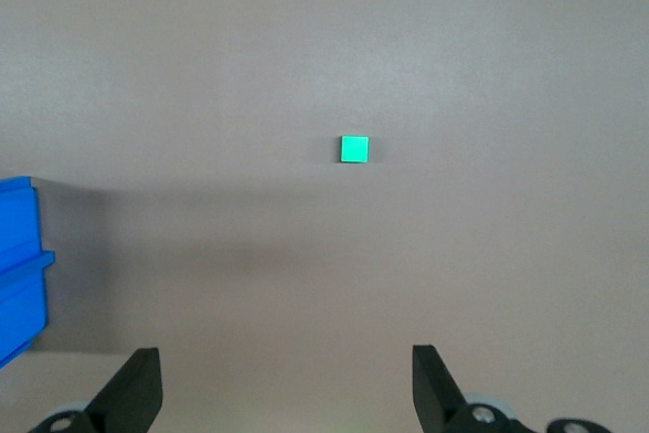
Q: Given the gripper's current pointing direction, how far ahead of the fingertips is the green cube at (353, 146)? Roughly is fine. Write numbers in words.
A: four hundred thirty-four millimetres
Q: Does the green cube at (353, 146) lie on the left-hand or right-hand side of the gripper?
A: right
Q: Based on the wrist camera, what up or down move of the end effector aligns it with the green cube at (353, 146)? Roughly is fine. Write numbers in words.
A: up: eighty-one millimetres
